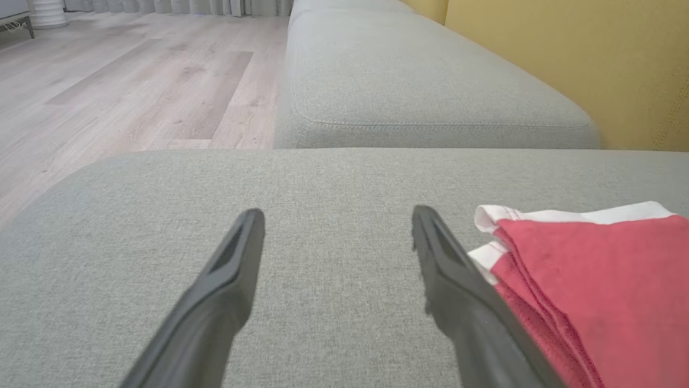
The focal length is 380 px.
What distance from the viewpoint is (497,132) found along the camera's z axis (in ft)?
2.005

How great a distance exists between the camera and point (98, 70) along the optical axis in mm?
1835

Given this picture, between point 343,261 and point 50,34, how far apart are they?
3.219 meters

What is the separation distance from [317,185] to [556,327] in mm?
231

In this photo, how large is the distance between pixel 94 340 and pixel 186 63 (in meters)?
2.075

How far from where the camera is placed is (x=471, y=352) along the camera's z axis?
2.85 inches

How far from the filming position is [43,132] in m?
1.225

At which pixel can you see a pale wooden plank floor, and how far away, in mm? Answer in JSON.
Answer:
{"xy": [37, 93], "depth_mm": 1533}

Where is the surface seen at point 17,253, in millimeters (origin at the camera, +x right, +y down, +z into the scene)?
(-249, 45, 272)

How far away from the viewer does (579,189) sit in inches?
14.05

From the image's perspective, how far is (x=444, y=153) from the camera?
1.426ft

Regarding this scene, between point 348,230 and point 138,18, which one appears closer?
point 348,230

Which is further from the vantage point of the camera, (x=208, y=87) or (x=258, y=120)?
(x=208, y=87)

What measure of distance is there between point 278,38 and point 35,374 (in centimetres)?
275.3

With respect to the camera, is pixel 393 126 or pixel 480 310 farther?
pixel 393 126

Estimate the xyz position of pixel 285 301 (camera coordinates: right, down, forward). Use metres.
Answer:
(-0.037, 0.067, 0.232)

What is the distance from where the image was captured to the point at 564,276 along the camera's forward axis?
178 millimetres

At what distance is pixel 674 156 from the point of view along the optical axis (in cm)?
45.2
